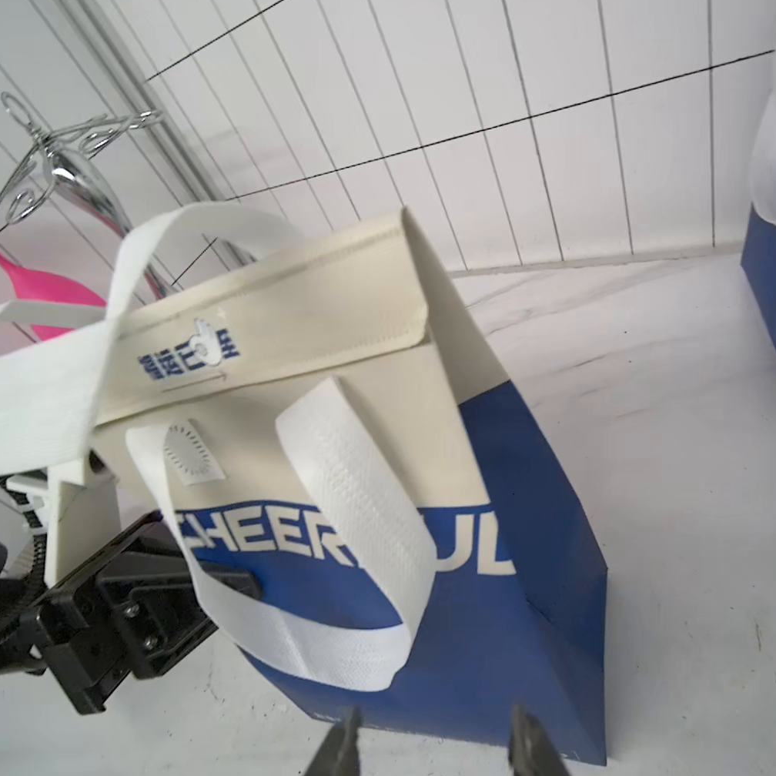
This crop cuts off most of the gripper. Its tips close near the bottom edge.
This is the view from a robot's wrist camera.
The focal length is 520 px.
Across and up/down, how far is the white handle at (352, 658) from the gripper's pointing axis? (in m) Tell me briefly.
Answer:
Move the gripper 0.031 m left and 0.063 m down.
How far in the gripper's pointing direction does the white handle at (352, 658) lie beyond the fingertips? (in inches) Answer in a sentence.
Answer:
Ignoring sideways offset, the white handle at (352, 658) is ahead of the fingertips along the gripper's axis by 3.1 in.
